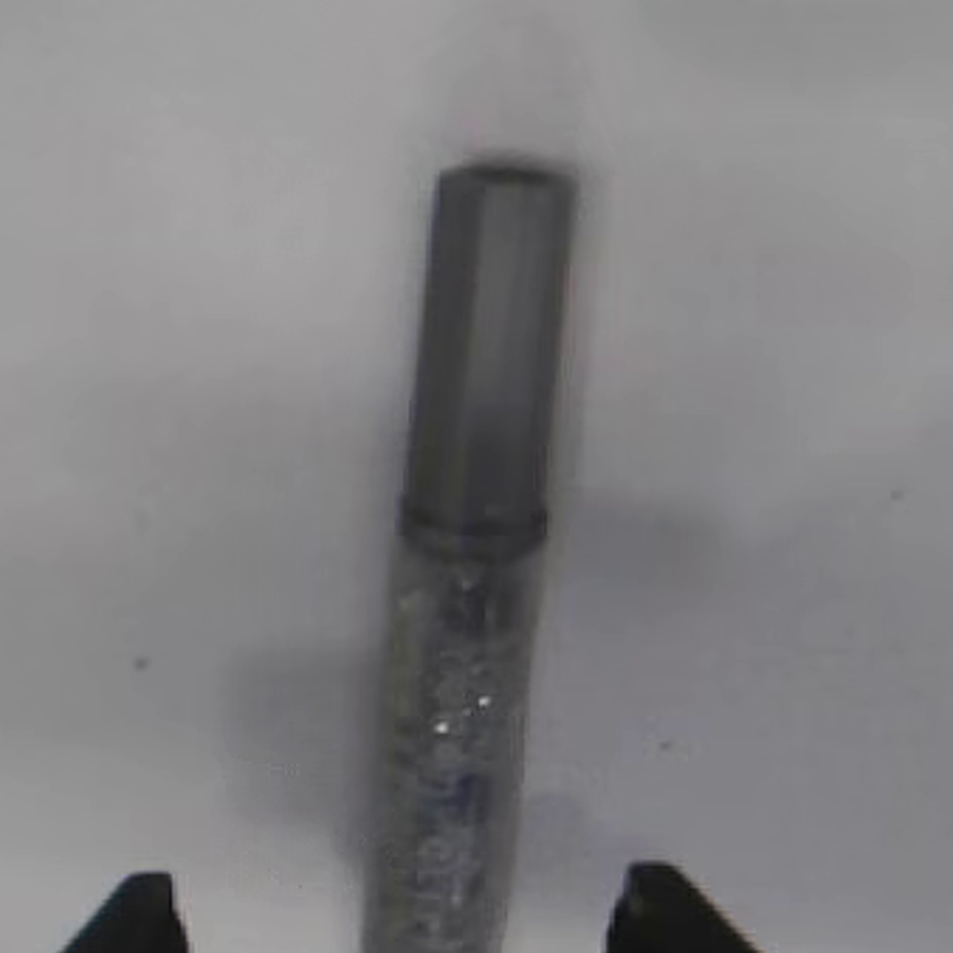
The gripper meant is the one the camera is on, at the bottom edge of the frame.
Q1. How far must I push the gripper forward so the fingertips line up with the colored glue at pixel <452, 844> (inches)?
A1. around 0.6 in

